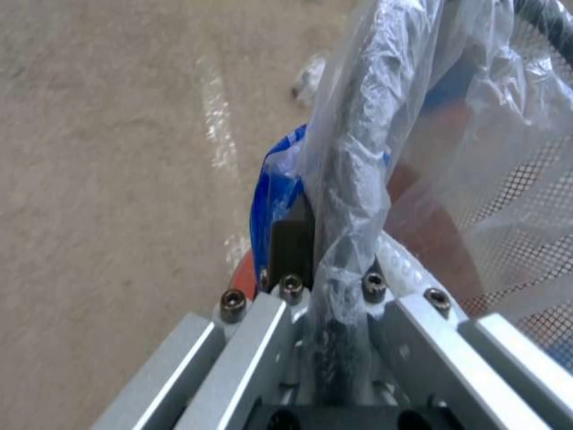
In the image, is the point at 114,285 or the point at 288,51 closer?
the point at 114,285

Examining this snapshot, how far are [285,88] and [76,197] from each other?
0.38 meters

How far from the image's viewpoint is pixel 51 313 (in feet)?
1.14

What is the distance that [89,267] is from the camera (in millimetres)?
375

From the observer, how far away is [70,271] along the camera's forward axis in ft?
1.20

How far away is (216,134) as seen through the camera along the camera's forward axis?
49.9 cm

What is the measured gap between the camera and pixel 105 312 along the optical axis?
0.37m

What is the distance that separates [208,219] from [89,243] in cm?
15.6

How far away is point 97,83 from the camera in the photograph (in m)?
0.45

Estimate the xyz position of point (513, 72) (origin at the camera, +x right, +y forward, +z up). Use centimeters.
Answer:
(11.5, 14.8, 5.3)

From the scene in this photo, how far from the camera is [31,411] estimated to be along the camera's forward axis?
0.32 meters

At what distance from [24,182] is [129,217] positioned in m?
0.13

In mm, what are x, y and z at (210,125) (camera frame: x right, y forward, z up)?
(-128, 500, 113)

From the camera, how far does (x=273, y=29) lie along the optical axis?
0.62m

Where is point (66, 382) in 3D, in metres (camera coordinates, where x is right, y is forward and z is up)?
(-0.252, 0.334, -0.146)

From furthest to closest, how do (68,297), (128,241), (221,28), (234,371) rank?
(221,28) > (128,241) > (68,297) > (234,371)

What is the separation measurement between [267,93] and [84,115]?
30.3 centimetres

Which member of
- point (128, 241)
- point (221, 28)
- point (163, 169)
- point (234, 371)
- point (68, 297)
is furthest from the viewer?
point (221, 28)

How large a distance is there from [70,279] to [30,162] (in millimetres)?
133

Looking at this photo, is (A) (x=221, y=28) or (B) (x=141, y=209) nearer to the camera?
(B) (x=141, y=209)

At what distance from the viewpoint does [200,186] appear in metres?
0.46

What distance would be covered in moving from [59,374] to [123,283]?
9.7cm

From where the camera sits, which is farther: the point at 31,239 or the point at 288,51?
the point at 288,51
